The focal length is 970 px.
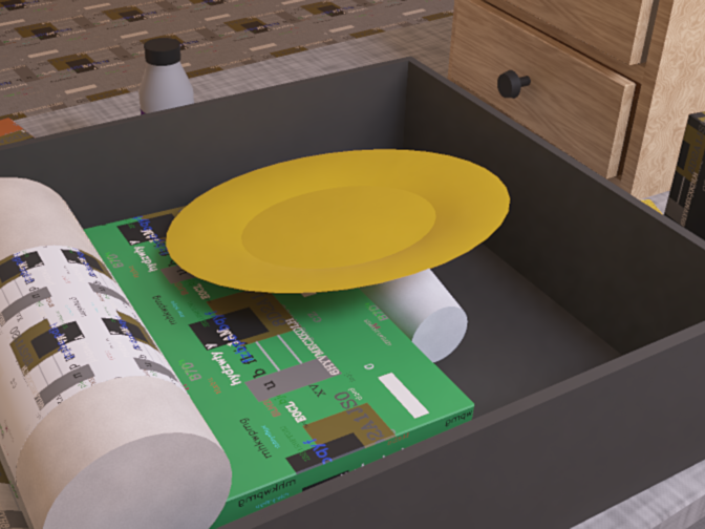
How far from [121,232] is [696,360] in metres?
0.397

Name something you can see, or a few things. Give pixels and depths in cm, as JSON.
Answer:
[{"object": "bottle", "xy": [68, 365], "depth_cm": 44.1}, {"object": "plate", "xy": [337, 220], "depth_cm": 69.3}]

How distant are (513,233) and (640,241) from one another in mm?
139

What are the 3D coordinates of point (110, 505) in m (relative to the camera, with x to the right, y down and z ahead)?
(-0.104, 0.104, 0.419)

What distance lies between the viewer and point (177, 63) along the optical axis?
82.0cm

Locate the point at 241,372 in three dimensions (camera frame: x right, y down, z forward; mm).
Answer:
(-66, 64, 578)

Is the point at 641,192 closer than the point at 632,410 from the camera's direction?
No

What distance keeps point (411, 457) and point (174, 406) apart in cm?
11.3

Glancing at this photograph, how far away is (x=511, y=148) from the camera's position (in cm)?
75.2

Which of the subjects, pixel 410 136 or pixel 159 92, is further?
pixel 410 136

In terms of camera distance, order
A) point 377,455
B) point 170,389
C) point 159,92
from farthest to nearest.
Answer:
point 159,92
point 377,455
point 170,389

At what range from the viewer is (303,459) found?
52.2cm

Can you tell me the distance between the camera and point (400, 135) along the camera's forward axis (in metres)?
0.882

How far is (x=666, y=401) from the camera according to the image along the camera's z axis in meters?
0.559

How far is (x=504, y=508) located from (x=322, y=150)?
40.8 cm

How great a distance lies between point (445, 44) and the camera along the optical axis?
1.189 m

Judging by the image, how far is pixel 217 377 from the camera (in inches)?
22.56

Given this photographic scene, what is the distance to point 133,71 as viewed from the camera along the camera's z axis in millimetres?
2623
